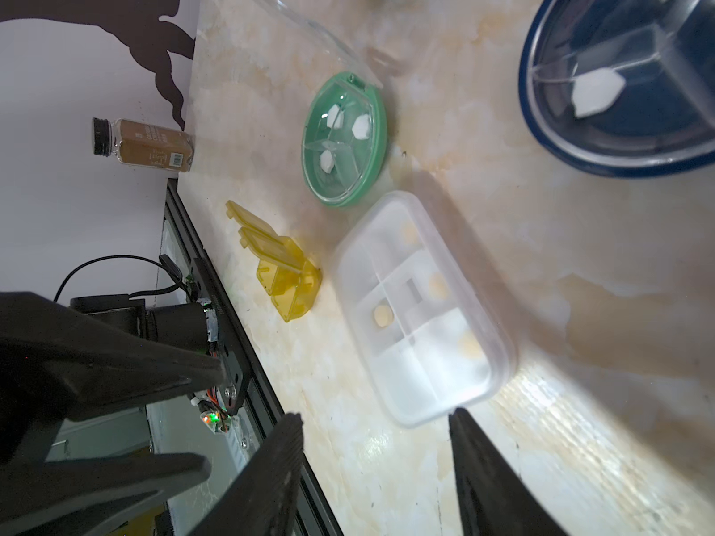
<question>Need depth of the surface at (710, 46) from the camera. Tell me briefly.</question>
<answer>Approximately 7.5 cm.</answer>
<question>Need depth of the spice jar @ (147, 147) from the camera. Tell me briefly.</question>
<answer>Approximately 41.2 cm.</answer>
<question>Need depth of the surface at (678, 385) from the camera. Tell me briefly.</question>
<answer>Approximately 8.9 cm.</answer>
<question>Need depth of the surface at (77, 149) from the camera. Tell me briefly.</question>
<answer>Approximately 48.6 cm.</answer>
<question>Need depth of the surface at (289, 246) from the camera. Tell me briefly.</question>
<answer>Approximately 22.7 cm.</answer>
<question>Need depth of the surface at (608, 85) from the camera. Tell me briefly.</question>
<answer>Approximately 9.2 cm.</answer>
<question>The surface at (215, 100) is how far from the camera? Tell me briefly.</question>
<answer>Estimated at 38.7 cm.</answer>
<question>how about the surface at (212, 136), is it farther than 53 cm from the camera
Write 1 for yes and 0 for no.</question>
<answer>0</answer>
